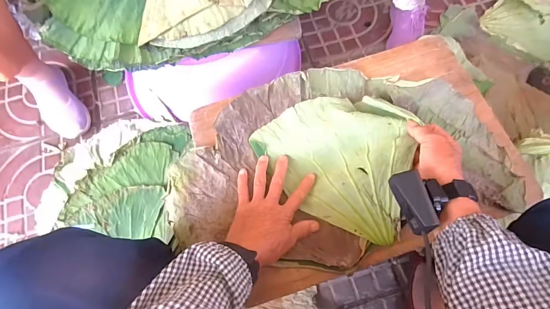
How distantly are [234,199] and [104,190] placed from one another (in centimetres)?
43.0

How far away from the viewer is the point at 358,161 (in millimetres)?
478

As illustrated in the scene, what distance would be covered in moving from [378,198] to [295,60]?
54.2cm

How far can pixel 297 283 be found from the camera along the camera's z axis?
460 mm

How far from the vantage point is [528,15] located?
3.068 feet

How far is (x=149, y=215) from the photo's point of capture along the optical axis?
0.703 metres

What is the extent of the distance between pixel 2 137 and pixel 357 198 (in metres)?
0.970

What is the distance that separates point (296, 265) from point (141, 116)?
627 millimetres

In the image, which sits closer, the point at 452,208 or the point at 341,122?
the point at 452,208

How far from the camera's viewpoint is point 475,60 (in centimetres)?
80.1

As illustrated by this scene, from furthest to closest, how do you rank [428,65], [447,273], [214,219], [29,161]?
[29,161] → [428,65] → [214,219] → [447,273]

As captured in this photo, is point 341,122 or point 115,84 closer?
point 341,122

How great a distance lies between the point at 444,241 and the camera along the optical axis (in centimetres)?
34.3

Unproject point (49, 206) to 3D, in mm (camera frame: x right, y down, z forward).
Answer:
(-543, 126, 770)

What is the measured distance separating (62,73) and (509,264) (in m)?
1.076

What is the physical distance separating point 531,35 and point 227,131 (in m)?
0.954

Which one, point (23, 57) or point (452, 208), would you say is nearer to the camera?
point (452, 208)

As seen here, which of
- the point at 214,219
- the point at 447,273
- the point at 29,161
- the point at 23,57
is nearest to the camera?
the point at 447,273

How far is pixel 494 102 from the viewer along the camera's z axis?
793mm

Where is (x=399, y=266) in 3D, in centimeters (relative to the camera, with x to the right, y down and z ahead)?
(27.7, 24.8, 70.6)

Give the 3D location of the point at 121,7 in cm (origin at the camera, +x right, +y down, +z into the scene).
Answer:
(-30.7, -29.4, 63.7)

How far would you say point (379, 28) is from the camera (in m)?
0.961

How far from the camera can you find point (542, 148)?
0.600 metres
